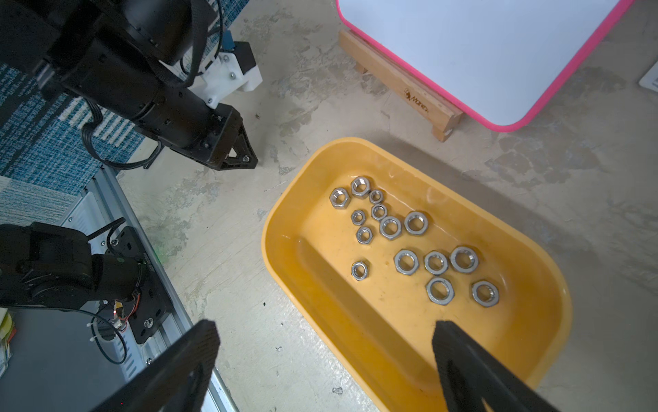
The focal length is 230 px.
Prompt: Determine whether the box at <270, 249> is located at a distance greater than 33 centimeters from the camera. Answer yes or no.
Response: No.

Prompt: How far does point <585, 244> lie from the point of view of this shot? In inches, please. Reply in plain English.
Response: Along the camera's viewing axis, point <585, 244> is 8.3 inches out.

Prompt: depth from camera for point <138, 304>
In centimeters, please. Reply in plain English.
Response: Point <138, 304> has a depth from the camera of 36.9 centimeters.

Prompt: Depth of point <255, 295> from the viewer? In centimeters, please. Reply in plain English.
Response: Measured from the camera, point <255, 295> is 31.6 centimeters away.

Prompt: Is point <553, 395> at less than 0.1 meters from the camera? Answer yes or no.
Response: No.

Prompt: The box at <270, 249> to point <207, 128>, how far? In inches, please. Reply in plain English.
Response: The vector from the box at <270, 249> to point <207, 128> has a length of 5.4 inches.

